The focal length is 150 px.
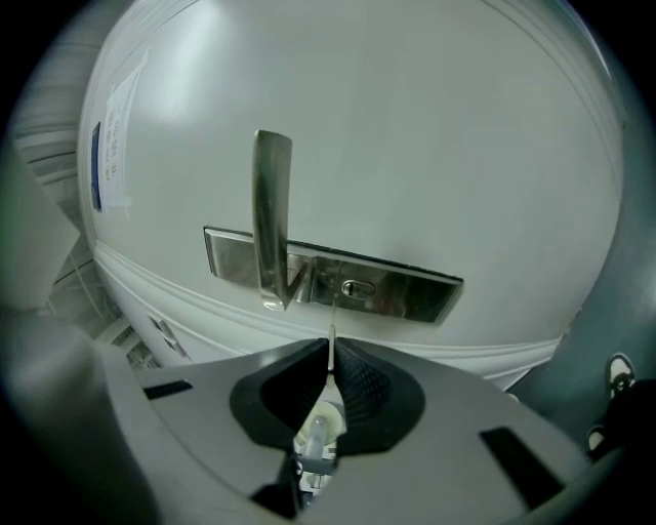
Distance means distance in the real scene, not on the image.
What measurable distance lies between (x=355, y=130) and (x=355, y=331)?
9.36 inches

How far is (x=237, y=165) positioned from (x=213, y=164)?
3.5 cm

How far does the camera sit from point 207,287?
0.707 feet

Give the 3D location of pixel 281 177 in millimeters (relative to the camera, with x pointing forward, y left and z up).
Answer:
(81, 28, 48)

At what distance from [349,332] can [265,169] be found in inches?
8.55

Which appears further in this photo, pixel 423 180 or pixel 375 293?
pixel 375 293

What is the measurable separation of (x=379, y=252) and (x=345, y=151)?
10.1 centimetres

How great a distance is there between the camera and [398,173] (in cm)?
12.1

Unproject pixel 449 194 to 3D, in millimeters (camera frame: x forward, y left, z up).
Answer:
(120, -114, 64)

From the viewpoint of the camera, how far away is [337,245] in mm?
156

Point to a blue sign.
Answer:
(94, 164)

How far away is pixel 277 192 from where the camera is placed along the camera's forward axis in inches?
3.26

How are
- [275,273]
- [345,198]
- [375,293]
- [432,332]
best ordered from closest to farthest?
[275,273], [345,198], [375,293], [432,332]

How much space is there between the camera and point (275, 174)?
0.08 m

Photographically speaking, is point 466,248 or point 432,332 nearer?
point 466,248

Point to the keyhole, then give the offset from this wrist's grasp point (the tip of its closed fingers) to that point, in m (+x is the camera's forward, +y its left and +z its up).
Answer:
[357,289], offset (0.060, -0.037, 0.022)

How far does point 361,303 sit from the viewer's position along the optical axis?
0.571ft

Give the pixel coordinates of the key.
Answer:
(332, 337)

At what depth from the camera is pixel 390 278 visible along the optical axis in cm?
15.5

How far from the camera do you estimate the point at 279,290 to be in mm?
114
